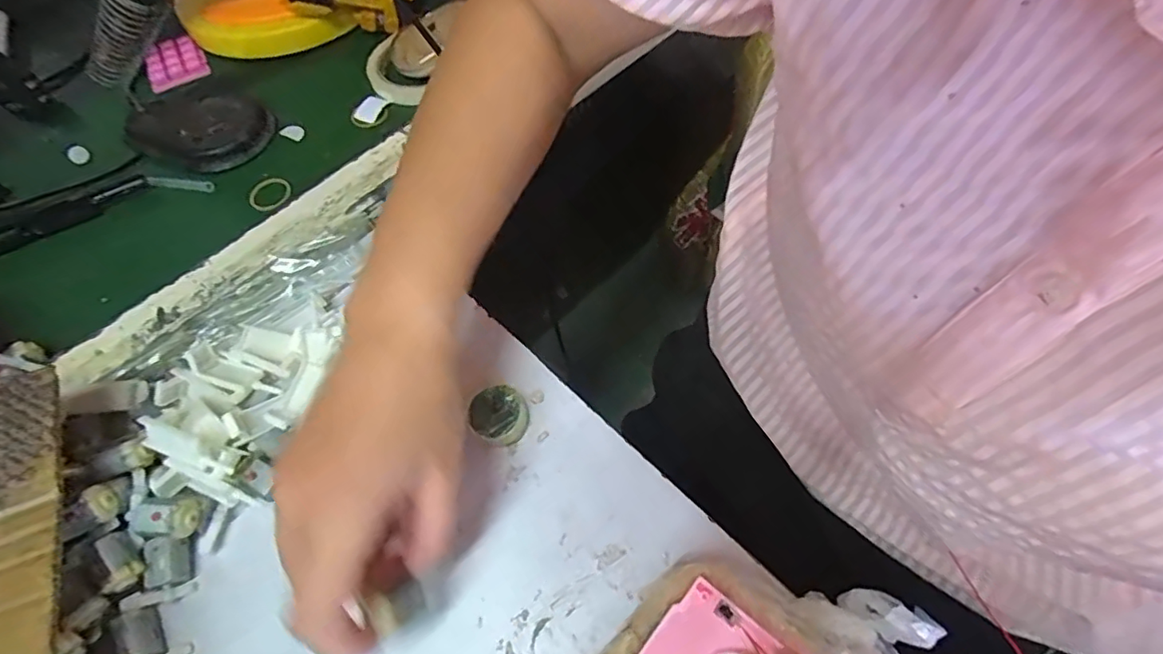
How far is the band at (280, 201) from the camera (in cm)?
43.7
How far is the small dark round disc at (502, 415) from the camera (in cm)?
33.4
